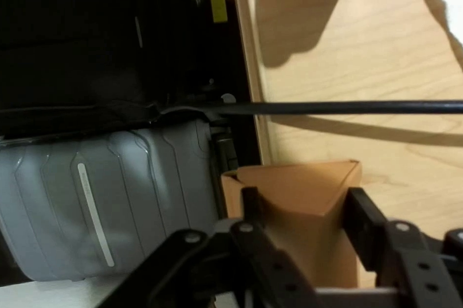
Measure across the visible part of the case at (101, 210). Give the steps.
Actual size: about 32.5 cm
Opposite edges: (94, 137), (108, 274)
Apparent size = sqrt((108 - 94)^2 + (274 - 137)^2) = 138 px
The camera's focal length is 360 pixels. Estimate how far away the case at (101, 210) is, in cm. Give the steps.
Distance = focal length * actual size / apparent size = 360 * 32.5 / 138 = 84.8 cm
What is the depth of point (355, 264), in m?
0.18
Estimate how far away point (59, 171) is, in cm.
75.9
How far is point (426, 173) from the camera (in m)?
0.20
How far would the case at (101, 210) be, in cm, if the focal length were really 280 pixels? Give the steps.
Distance = focal length * actual size / apparent size = 280 * 32.5 / 138 = 65.9 cm
